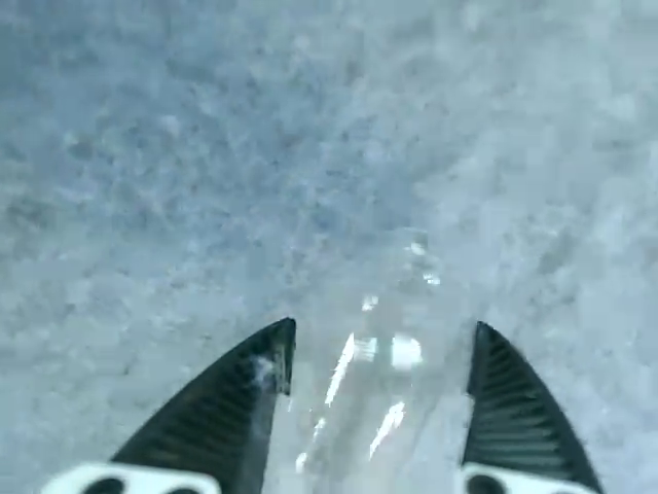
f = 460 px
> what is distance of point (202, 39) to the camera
0.114 m
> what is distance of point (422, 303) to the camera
0.143 m
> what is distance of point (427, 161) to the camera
0.126 m
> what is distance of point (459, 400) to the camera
0.156 m
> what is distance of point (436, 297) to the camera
0.143 m
